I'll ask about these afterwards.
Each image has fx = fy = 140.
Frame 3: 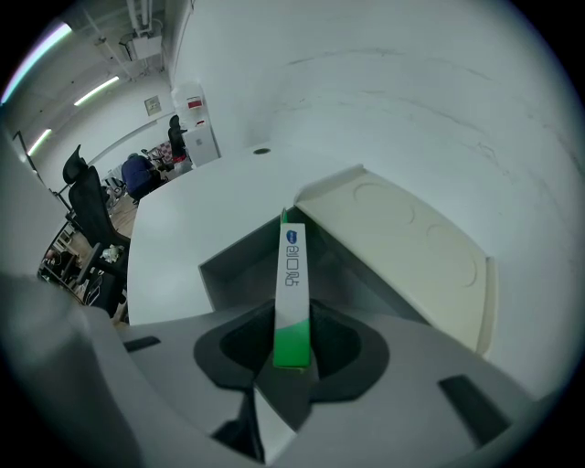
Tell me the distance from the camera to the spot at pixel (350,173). 180 mm
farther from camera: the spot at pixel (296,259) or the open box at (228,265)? the open box at (228,265)
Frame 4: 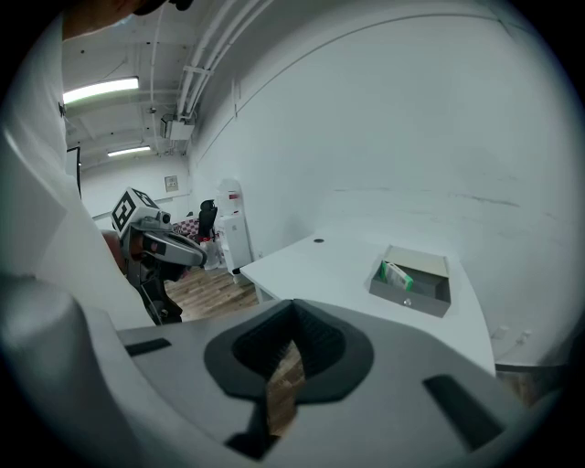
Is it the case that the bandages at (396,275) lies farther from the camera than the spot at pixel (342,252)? no
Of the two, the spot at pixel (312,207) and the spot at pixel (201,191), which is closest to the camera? the spot at pixel (312,207)
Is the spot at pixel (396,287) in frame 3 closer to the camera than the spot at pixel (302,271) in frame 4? yes
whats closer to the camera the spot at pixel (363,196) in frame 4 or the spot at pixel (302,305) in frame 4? the spot at pixel (302,305) in frame 4
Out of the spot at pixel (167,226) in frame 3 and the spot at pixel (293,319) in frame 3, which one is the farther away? the spot at pixel (167,226) in frame 3
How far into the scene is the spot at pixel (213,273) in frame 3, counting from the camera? 133 mm
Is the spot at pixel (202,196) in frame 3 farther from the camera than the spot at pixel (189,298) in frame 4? no
